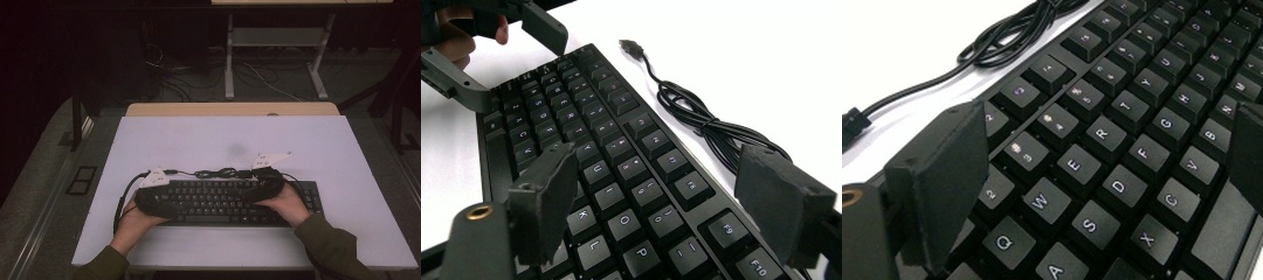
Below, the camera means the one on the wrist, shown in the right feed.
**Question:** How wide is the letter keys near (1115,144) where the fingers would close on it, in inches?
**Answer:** 0.6 inches.

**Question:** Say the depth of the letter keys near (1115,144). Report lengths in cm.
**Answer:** 13.8 centimeters.

